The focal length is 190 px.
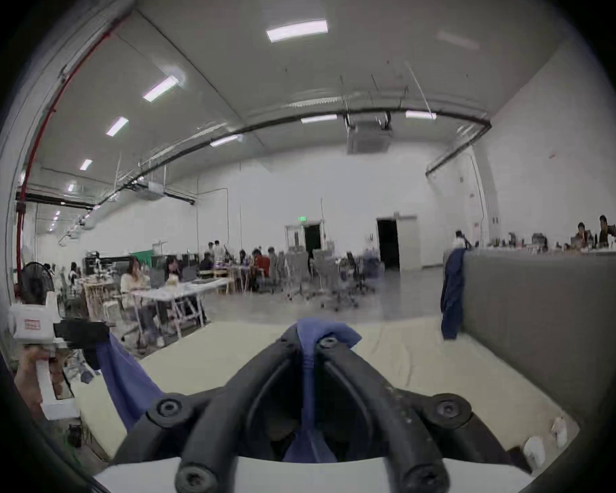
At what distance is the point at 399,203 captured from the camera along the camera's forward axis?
688.0 centimetres

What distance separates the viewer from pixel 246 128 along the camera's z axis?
3.520 m

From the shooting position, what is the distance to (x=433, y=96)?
3605 mm

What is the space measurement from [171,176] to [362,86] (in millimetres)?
9549

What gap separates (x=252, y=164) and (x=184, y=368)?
28.379 ft

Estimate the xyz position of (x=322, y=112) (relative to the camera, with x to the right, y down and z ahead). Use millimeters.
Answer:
(273, -2708, 3285)

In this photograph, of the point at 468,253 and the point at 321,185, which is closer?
the point at 468,253

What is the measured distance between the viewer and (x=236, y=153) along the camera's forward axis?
742.3 cm

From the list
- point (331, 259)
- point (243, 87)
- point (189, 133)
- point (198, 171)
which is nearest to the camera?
point (331, 259)

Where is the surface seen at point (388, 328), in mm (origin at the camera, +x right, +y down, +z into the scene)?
(573, 589, 1214)

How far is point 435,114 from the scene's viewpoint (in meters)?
2.838

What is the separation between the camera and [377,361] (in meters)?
0.836

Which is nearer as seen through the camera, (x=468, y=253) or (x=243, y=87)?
(x=468, y=253)

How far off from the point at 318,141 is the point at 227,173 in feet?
14.745

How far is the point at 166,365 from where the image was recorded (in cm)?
76.3

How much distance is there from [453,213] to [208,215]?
1101.0cm

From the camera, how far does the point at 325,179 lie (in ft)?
24.337

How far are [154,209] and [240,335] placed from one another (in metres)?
11.971

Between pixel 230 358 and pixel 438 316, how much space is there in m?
1.515

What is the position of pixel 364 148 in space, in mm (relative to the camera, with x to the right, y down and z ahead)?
(1298, -2278, 3979)

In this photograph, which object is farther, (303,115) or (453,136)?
(453,136)

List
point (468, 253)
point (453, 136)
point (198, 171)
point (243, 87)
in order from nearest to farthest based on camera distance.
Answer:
point (468, 253), point (243, 87), point (453, 136), point (198, 171)

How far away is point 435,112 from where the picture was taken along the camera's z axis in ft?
9.189
